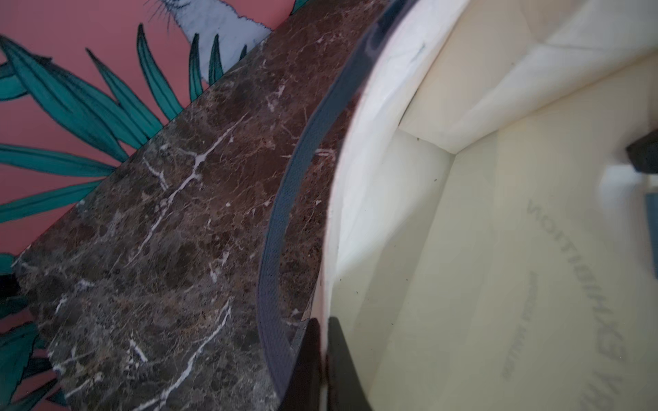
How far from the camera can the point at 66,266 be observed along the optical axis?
375mm

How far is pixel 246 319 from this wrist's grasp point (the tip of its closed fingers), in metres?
0.271

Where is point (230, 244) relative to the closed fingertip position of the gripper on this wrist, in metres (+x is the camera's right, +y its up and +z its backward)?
(-0.137, -0.012, -0.245)

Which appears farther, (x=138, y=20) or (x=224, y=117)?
(x=224, y=117)

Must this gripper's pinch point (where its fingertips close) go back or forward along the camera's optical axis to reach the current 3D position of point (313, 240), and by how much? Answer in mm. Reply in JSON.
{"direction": "forward", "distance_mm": 228}

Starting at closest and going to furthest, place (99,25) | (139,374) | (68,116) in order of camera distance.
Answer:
1. (99,25)
2. (68,116)
3. (139,374)

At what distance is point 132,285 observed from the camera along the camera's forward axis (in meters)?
0.353

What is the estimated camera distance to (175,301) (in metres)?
0.339

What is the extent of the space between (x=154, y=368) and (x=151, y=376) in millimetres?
11

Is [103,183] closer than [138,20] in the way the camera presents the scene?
No

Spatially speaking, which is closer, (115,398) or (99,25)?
(99,25)

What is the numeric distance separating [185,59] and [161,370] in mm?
421

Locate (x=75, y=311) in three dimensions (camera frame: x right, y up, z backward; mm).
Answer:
(-389, -166, -361)

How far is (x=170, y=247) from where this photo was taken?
353 mm

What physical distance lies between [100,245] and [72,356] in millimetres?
157

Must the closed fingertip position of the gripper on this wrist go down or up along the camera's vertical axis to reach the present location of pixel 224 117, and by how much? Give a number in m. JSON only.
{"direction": "up", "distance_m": 0.175}

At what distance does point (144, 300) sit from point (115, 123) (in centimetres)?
25.1

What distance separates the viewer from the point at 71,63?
0.266 metres

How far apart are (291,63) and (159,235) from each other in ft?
1.081

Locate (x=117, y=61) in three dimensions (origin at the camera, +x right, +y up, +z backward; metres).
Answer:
(-0.262, 0.164, -0.292)

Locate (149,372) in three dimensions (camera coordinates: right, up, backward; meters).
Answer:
(-0.248, -0.233, -0.329)

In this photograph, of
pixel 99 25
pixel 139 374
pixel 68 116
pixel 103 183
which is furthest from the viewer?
pixel 103 183

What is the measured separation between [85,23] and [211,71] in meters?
0.147

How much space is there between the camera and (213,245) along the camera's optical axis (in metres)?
0.344

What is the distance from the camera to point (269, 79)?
37.3 cm

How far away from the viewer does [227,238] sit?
1.123 feet

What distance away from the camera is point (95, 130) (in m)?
0.331
